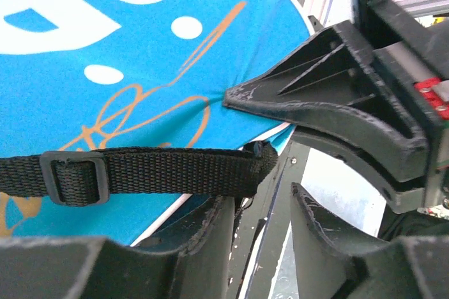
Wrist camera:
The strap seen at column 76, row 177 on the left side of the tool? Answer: yes
